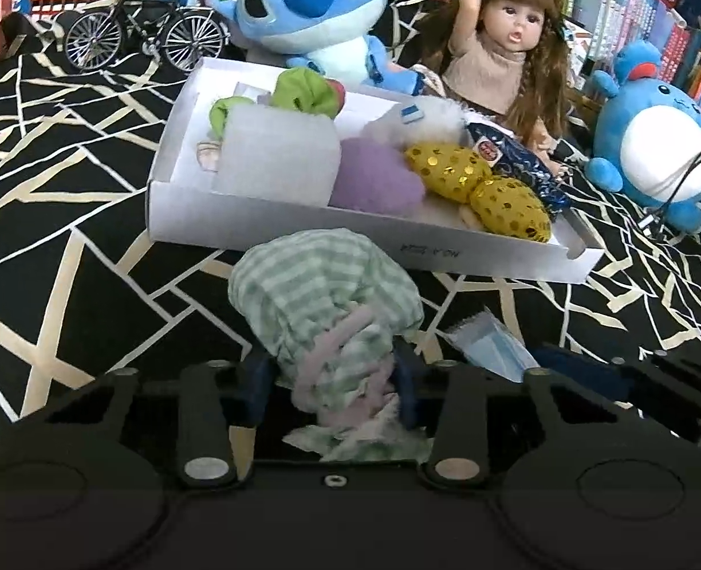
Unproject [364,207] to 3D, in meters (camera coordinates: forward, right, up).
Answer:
(0.233, 0.008, 0.043)

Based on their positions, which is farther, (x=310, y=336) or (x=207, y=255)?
(x=207, y=255)

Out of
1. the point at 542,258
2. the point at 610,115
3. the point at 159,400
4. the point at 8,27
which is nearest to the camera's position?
the point at 159,400

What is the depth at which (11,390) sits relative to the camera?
0.390ft

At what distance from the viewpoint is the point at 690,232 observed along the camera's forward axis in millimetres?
468

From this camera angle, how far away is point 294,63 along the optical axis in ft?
1.213

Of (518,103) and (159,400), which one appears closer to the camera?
(159,400)

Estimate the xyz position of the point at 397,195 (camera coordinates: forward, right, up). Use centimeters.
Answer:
(24.3, 2.7, 5.1)

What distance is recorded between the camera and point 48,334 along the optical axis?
0.468 ft

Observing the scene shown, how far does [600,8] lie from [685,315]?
464mm

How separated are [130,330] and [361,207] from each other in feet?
0.447

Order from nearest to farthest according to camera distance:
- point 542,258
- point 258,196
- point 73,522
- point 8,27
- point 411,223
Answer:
point 73,522 < point 258,196 < point 411,223 < point 542,258 < point 8,27

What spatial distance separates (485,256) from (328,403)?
0.507ft

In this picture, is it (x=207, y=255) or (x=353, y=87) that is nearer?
(x=207, y=255)

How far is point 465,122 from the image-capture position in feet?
0.960

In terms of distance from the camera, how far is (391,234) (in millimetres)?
219

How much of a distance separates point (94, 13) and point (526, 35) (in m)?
0.445

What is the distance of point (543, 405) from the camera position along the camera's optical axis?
8.0cm

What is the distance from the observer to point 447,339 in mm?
209

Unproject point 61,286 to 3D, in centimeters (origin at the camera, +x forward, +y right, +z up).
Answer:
(16.0, -12.9, -0.4)

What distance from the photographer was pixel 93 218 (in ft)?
0.634

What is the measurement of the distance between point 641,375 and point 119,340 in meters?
0.224
